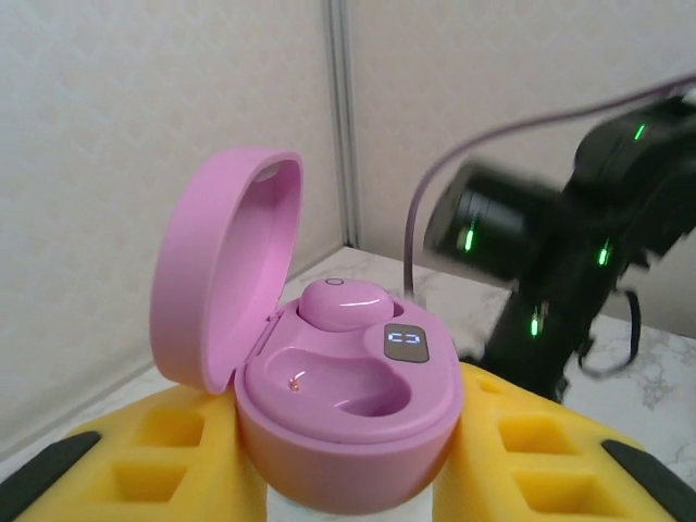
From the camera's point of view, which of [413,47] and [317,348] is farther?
[413,47]

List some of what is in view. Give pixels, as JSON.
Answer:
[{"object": "open pink charging case", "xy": [348, 404]}]

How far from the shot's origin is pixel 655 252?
0.241 metres

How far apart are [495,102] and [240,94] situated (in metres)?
0.428

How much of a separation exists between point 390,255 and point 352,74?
0.398m

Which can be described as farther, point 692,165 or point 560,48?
point 560,48

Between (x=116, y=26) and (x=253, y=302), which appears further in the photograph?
(x=116, y=26)

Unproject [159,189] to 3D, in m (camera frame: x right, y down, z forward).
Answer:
(-0.270, -0.103, 0.619)

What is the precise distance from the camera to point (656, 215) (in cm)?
23.0

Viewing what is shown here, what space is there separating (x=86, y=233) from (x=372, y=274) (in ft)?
1.642

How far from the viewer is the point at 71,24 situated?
47.9 cm

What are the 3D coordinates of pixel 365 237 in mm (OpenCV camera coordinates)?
(51, -55, 1022)

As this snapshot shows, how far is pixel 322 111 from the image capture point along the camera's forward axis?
0.867 meters

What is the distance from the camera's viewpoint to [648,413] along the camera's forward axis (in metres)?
0.506

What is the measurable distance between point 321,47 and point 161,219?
45.6 cm

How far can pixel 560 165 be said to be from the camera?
0.701 meters

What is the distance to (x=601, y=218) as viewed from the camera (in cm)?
25.0

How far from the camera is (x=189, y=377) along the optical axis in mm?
68
